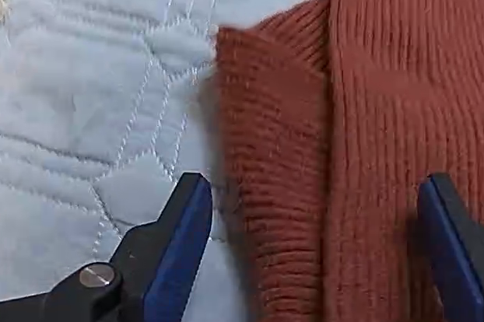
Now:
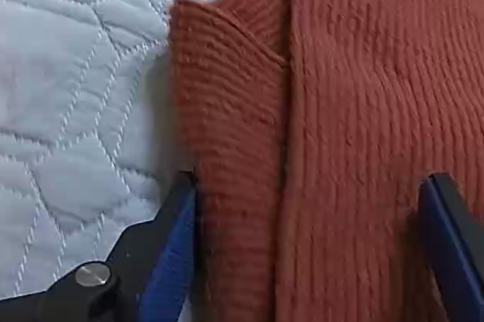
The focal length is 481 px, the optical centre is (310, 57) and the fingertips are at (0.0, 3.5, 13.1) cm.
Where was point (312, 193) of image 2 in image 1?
[355, 196]
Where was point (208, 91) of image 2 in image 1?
[254, 110]
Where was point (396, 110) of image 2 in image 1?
[431, 117]
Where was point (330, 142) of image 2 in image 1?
[370, 150]
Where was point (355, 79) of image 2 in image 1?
[391, 91]
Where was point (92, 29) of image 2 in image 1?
[143, 57]
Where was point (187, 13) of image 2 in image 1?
[230, 39]
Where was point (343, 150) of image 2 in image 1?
[382, 157]
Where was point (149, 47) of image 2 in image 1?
[198, 71]
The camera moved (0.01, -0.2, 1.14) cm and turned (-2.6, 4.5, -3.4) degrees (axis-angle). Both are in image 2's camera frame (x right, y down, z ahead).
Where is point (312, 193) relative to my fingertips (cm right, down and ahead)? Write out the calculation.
In image 1: (355, 196)
Lens distortion: small
With the camera's turn undone = (355, 196) rotated by (2.6, -4.5, 3.4) degrees = (309, 173)
Parallax in y = 173 - 193 = -20 px
Pixels from centre = 173 - 57 = 116 px
Depth = (focal length * move down - pixels from centre * move ahead) / parallax = (481 * (-0.2) - 116 * 1.14) / (-20) = (-96.2 - 132.24) / (-20) = -228.44 / (-20) = 11.4 cm
Right of the camera = (x - centre x) * depth / focal length = (312 - 310) * 11.4 / 481 = 0.0 cm
Down from the camera = (y - centre y) * depth / focal length = (193 - 57) * 11.4 / 481 = 3.2 cm
From the fingertips = (right, down, depth) - fingertips = (0.0, 3.2, 11.4) - (0.0, 3.5, 13.1) = (0.0, -0.3, -1.7) cm
Between the fingers? yes
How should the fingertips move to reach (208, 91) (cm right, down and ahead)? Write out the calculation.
In image 1: (254, 110)
Lens distortion: small
With the camera's turn undone = (254, 110) rotated by (2.6, -4.5, 3.4) degrees = (213, 84)
Parallax in y = 84 - 91 = -7 px, too small to triangulate
Estimated depth: about 12.4 cm
Right of the camera = (x - centre x) * depth / focal length = (208 - 310) * 12.4 / 481 = -2.6 cm
Down from the camera = (y - centre y) * depth / focal length = (91 - 57) * 12.4 / 481 = 0.9 cm
From the fingertips = (right, down, depth) - fingertips = (-2.6, 0.9, 12.4) - (0.0, 3.5, 13.1) = (-2.6, -2.6, -0.7) cm
Between the fingers? no
